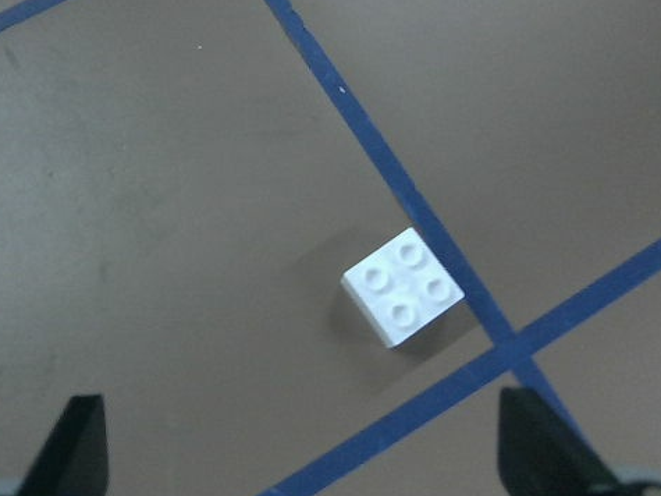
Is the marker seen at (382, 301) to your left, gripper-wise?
This photo doesn't show any marker.
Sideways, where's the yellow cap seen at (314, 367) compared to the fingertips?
I can't find the yellow cap in this picture.
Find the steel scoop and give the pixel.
I don't see a steel scoop.
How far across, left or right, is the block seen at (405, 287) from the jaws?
4.5 cm to the right
